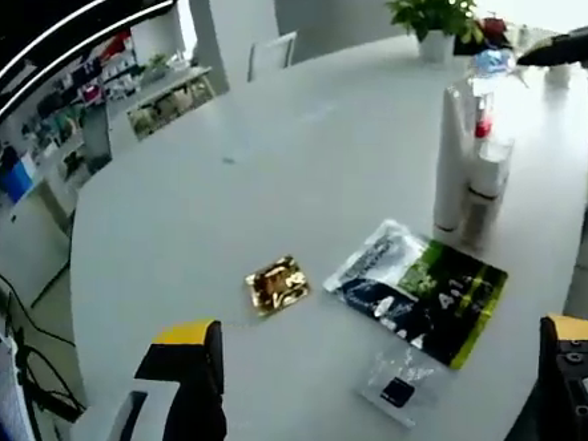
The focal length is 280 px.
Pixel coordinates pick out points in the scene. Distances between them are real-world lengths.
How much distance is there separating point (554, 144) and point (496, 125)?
125 millimetres

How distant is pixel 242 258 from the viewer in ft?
1.166

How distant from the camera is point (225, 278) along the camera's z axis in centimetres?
33.9

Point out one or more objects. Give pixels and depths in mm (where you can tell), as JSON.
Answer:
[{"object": "tall white tube", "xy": [452, 161], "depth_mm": 199}, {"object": "white table", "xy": [250, 168], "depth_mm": 516}, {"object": "clear cap", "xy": [491, 157]}, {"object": "small clear packet", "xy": [399, 383]}, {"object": "black-and-green sachet", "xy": [423, 290], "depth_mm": 247}, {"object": "gold packet", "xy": [277, 284], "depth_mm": 309}]

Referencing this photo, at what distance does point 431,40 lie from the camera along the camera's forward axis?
2.480ft

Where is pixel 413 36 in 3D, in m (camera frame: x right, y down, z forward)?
(0.658, -1.133, 1.338)

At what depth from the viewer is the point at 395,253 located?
29.0 centimetres

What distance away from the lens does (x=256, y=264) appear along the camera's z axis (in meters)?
0.342

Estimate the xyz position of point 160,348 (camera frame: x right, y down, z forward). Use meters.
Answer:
(-0.052, 0.046, 0.088)

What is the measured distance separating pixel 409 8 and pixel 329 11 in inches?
79.00

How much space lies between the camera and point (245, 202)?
0.441 m

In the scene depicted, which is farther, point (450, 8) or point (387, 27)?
point (387, 27)

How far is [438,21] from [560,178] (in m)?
0.773

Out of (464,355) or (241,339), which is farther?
(241,339)

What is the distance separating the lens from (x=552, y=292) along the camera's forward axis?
0.186 m

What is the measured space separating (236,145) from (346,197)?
1.106 feet

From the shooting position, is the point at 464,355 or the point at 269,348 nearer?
the point at 464,355

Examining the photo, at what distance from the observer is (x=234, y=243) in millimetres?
379
